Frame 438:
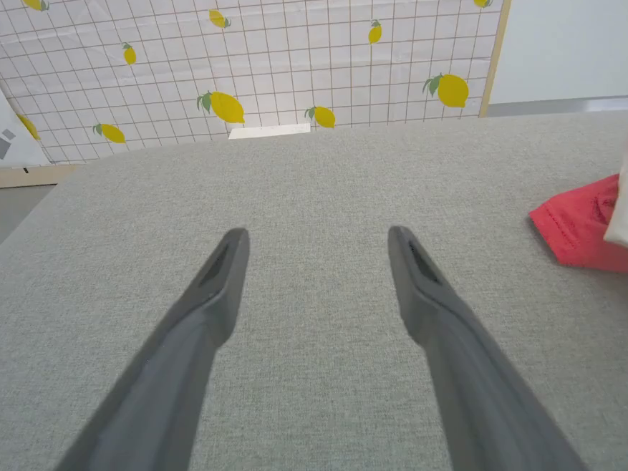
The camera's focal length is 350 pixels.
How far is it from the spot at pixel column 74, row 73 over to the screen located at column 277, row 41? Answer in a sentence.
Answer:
They're about 53.4 centimeters apart.
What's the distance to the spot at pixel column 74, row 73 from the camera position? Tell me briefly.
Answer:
84.3 centimeters or so.
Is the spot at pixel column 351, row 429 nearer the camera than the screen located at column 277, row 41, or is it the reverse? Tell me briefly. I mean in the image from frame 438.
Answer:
Closer: the spot at pixel column 351, row 429
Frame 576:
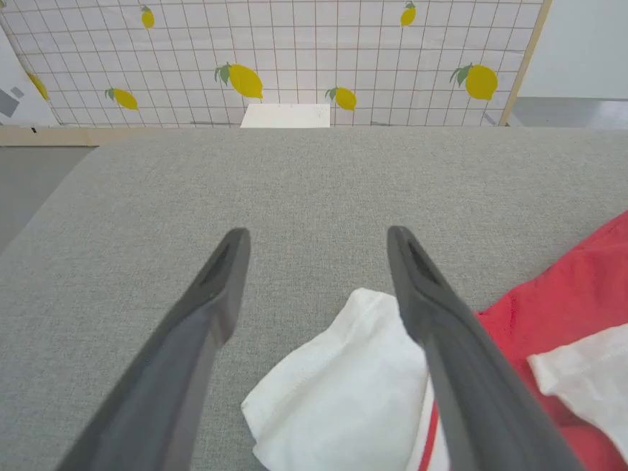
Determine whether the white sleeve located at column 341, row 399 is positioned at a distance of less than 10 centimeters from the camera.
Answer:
Nope.
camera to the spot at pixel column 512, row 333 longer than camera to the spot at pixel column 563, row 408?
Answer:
Yep.
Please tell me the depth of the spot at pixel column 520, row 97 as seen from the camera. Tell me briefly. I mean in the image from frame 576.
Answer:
About 107.5 centimeters.
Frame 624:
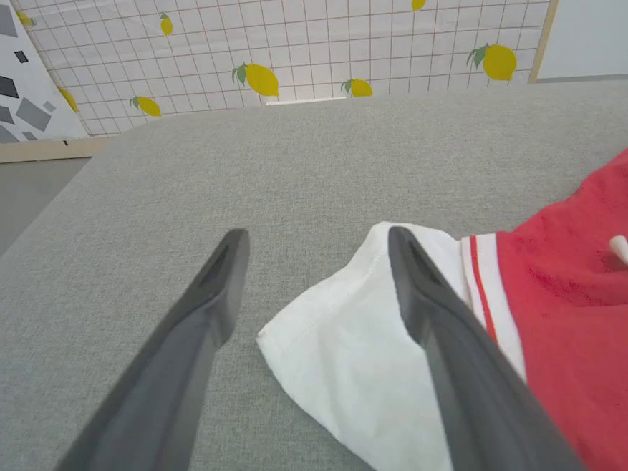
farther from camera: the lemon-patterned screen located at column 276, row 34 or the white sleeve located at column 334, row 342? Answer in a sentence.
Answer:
The lemon-patterned screen is farther.
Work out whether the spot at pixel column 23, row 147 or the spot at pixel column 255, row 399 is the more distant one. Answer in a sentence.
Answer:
The spot at pixel column 23, row 147, it's more distant.
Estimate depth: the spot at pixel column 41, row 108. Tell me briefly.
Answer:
Depth: 99.3 centimeters.
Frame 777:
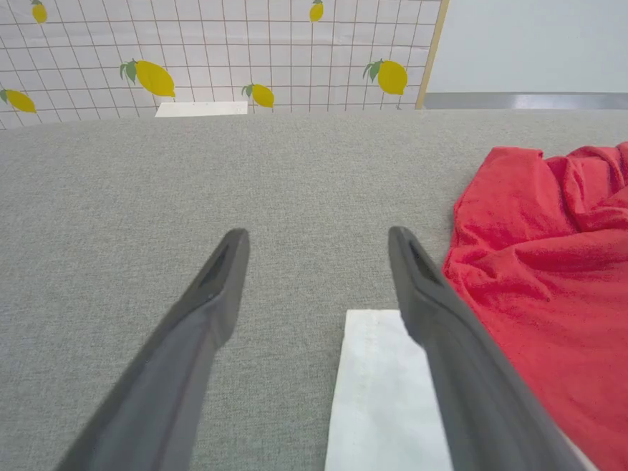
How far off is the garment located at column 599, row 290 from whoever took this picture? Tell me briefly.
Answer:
Maybe 22.5 centimeters.
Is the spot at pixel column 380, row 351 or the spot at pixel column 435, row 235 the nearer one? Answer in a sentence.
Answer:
Pretty sure it's the spot at pixel column 380, row 351.
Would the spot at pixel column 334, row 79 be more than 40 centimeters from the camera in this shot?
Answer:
Yep.
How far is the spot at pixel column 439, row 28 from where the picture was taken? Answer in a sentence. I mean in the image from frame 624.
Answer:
It's 79.0 centimeters away.
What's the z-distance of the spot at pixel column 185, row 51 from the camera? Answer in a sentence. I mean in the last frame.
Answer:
The depth is 78.5 centimeters.
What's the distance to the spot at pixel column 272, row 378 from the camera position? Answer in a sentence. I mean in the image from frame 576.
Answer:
Its depth is about 21.7 centimeters.
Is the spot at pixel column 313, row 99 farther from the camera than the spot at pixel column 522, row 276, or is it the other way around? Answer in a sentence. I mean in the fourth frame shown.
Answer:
The spot at pixel column 313, row 99 is further away.
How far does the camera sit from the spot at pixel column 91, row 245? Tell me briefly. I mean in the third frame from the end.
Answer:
About 30.5 centimeters.
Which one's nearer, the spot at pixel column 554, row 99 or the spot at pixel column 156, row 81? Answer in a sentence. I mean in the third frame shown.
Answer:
The spot at pixel column 554, row 99 is in front.
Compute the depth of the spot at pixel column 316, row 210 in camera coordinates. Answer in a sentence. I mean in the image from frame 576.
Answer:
I'd say 31.4 centimeters.
